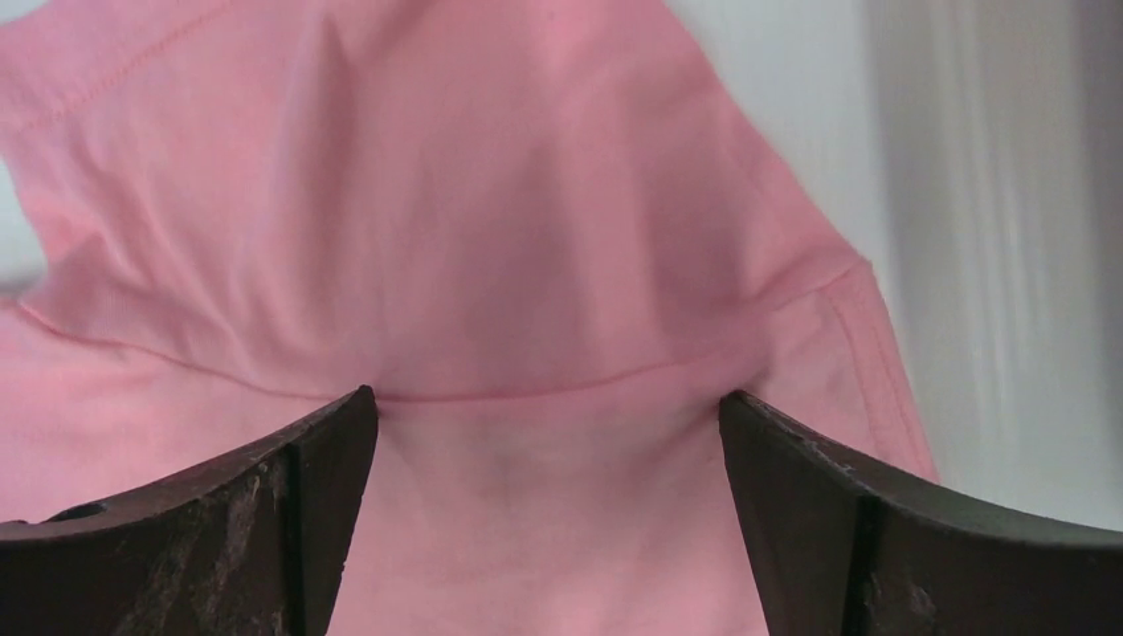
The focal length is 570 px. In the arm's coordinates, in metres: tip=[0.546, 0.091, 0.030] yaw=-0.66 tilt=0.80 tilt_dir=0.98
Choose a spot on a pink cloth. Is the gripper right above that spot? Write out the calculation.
Pink cloth: at (450, 202)
Spot straight below the gripper: (548, 397)
Error right in the picture ≈ -0.025 m
Error up in the picture ≈ 0.052 m
Picture right, in the arm's axes = (cos(yaw), sin(yaw)) = (cos(-0.66), sin(-0.66)) = (0.790, -0.613)
Picture up, in the arm's axes = (-sin(yaw), cos(yaw)) = (0.613, 0.790)
Move = error right · picture right + error up · picture up = -0.025 · (0.790, -0.613) + 0.052 · (0.613, 0.790) = (0.012, 0.056) m
Goal = tip + move = (0.546, 0.091) + (0.012, 0.056) = (0.558, 0.147) m
Distance to move = √(0.012² + 0.056²) = 0.057 m
Lined up (within 0.02 m)? 0.057 ≥ 0.02, so no
